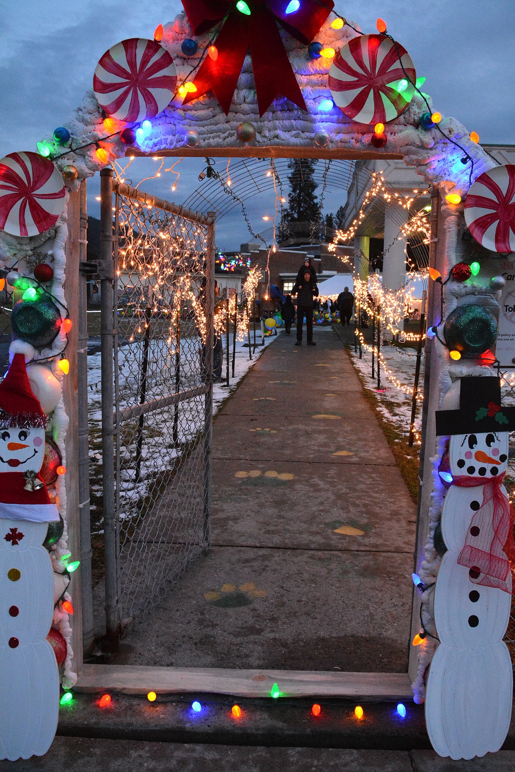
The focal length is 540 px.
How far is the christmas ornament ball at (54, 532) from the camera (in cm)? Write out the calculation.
Edge pixels: (60, 516), (51, 546)
Actual size ~ 12.2 cm
Apparent size = sqrt((60 - 51)**2 + (546 - 516)**2) = 31 px
Distance from the camera = focal length * actual size / apparent size = 540 * 12.2 / 31 = 212.5 cm
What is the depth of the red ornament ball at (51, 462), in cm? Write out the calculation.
Edge pixels: (55, 442), (47, 486)
Actual size ~ 17.4 cm
Apparent size = sqrt((55 - 47)**2 + (486 - 442)**2) = 45 px
Distance from the camera = focal length * actual size / apparent size = 540 * 17.4 / 45 = 208.8 cm
